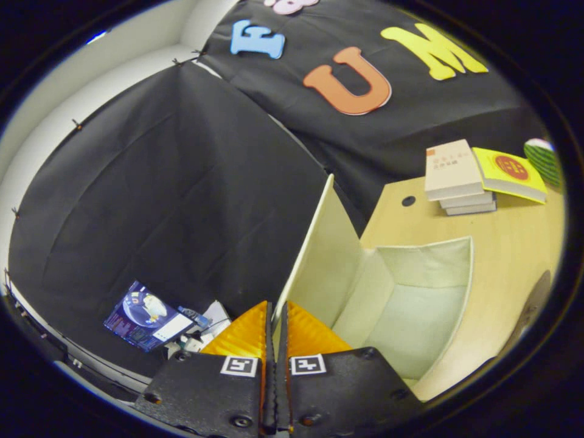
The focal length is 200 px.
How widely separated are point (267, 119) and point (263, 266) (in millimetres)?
798

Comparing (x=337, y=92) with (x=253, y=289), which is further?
(x=253, y=289)

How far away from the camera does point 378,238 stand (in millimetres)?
646

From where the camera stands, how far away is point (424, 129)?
0.520 meters

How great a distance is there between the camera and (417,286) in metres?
0.351

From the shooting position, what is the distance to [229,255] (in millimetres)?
841

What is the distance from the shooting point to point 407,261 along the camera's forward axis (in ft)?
1.044

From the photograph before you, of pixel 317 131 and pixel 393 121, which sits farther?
pixel 317 131

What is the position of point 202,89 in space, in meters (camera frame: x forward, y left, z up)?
(0.662, 0.409, 0.724)

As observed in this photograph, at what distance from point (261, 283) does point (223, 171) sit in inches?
24.76

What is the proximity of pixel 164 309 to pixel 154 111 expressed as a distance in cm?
101.1

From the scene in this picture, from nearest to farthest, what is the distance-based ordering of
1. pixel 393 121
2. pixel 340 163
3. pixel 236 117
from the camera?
pixel 393 121
pixel 236 117
pixel 340 163

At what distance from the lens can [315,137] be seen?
33.09 inches

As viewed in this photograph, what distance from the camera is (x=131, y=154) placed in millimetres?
587

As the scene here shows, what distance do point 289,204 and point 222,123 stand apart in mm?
528

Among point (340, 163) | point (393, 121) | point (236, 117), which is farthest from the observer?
point (340, 163)

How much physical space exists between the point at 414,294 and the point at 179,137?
1.025m

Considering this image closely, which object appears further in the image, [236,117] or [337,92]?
[236,117]

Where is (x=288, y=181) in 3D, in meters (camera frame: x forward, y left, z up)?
(0.887, 0.014, 0.197)

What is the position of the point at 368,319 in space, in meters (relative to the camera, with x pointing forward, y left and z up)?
(0.331, -0.164, -0.233)

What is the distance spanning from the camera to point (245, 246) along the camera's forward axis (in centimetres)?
86.3

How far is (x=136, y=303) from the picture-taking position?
52.9 cm

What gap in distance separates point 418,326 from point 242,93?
1.165 meters
